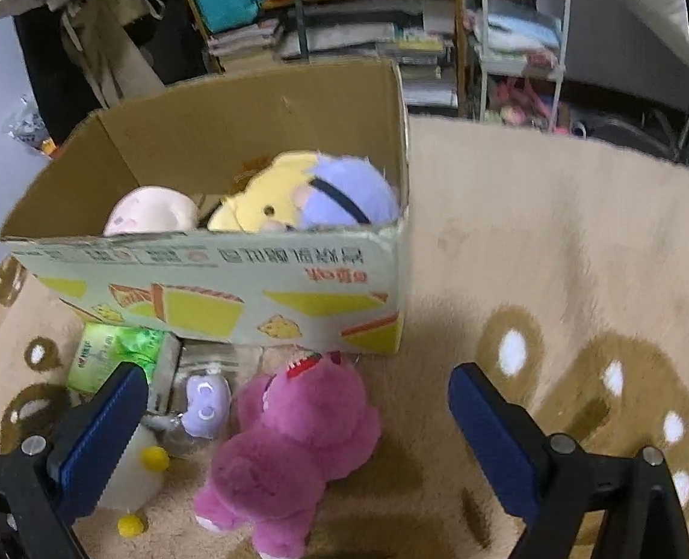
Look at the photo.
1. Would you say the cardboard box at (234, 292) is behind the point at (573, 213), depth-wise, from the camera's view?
No
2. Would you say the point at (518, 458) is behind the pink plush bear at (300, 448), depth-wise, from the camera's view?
No
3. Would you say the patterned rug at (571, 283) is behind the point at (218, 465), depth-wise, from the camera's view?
Yes
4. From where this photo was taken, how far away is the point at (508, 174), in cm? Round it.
Roughly 29 centimeters
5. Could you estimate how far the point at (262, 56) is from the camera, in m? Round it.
Roughly 0.84 meters
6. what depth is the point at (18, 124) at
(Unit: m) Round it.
Roughly 0.71 meters
